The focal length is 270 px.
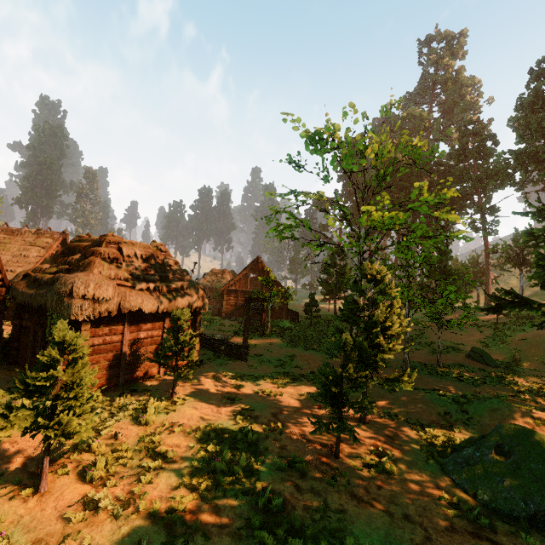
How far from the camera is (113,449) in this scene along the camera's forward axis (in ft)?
25.0

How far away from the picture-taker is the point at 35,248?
77.9 feet

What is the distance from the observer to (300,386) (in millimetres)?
13797

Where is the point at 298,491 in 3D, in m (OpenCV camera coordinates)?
(0.63, 5.35, 6.64)

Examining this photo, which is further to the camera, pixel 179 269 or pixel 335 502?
pixel 179 269

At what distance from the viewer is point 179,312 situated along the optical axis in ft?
36.0

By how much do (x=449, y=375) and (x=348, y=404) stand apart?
11.5 m

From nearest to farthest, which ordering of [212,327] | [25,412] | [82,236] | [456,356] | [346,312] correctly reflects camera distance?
[25,412]
[346,312]
[82,236]
[456,356]
[212,327]

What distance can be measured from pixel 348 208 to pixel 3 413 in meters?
64.0

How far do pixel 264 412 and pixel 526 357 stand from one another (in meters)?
22.3

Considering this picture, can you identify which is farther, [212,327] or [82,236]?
[212,327]

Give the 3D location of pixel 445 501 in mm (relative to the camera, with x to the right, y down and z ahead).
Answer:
(4243, 5619, 6672)

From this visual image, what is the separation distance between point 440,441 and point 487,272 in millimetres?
40954

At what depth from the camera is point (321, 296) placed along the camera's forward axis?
66.1 m

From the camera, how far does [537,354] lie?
67.5 feet

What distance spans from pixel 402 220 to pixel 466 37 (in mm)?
75986

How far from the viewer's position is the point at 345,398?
8523 mm

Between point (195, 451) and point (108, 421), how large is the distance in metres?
3.31

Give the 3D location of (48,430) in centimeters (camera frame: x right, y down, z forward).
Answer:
(-464, 326, 563)

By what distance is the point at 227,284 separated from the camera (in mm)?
34219

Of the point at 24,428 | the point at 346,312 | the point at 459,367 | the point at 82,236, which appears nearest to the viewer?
the point at 24,428

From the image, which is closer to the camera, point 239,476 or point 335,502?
point 335,502

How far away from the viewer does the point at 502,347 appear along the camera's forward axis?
886 inches
